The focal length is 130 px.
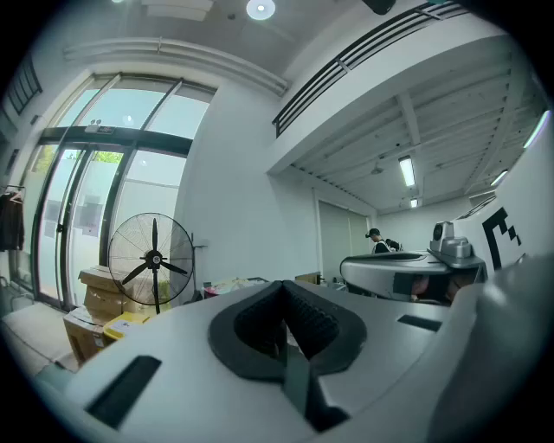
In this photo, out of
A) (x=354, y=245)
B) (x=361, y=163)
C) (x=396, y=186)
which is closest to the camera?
(x=361, y=163)

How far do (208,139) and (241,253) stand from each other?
1.580m

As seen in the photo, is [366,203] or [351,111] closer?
[351,111]

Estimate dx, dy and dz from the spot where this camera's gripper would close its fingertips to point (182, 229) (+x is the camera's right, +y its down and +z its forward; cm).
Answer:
(-90.2, 3.9, 95.1)

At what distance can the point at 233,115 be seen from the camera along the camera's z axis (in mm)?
1764

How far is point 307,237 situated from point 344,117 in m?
1.827

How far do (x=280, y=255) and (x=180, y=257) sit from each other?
4.131 ft

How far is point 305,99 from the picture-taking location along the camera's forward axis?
5.306ft

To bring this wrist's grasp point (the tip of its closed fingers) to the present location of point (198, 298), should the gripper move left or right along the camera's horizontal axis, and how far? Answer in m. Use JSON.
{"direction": "left", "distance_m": 0.804}

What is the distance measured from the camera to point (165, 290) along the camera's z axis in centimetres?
94.2

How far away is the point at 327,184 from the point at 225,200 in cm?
225.6

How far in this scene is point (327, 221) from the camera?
290.4cm

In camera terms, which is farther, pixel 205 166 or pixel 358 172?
pixel 358 172

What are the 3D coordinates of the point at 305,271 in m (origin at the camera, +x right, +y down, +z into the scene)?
(0.455, 0.864, 2.083)

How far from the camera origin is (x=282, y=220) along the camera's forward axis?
1995 millimetres

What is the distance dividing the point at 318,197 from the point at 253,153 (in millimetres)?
1527

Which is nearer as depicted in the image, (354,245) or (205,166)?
(205,166)

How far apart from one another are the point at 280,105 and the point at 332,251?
3.628 metres

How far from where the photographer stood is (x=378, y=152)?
5.426ft

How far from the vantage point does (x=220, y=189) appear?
1.512 metres

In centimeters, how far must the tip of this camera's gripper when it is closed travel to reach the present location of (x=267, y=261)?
169.4

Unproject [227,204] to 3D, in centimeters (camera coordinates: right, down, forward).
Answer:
(-62.2, -18.8, 153.7)

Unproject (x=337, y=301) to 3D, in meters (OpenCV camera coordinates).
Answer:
(0.034, 0.047, 0.064)

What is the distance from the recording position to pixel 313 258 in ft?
7.417

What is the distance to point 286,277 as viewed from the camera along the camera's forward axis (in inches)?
72.87

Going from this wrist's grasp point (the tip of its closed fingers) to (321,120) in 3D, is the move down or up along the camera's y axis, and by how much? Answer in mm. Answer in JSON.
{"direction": "up", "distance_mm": 1090}

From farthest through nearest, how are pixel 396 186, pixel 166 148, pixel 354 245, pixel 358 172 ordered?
pixel 354 245
pixel 396 186
pixel 358 172
pixel 166 148
